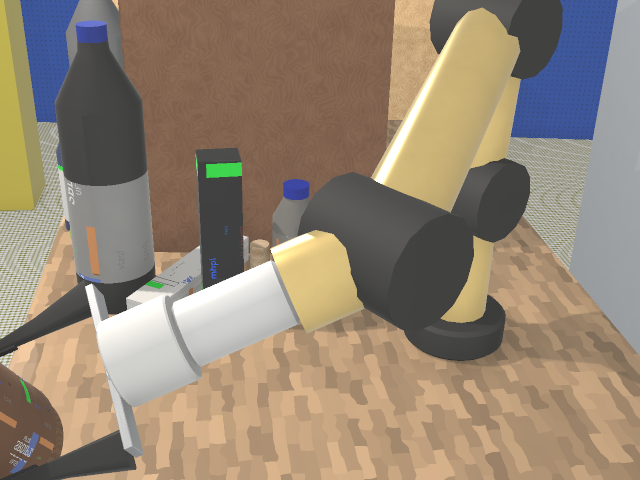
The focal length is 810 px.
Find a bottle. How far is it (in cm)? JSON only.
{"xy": [105, 170], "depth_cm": 83.2}
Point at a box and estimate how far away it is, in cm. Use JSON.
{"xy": [220, 214], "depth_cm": 84.3}
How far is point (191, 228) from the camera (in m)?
1.029
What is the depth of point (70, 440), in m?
0.719
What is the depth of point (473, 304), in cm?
83.6
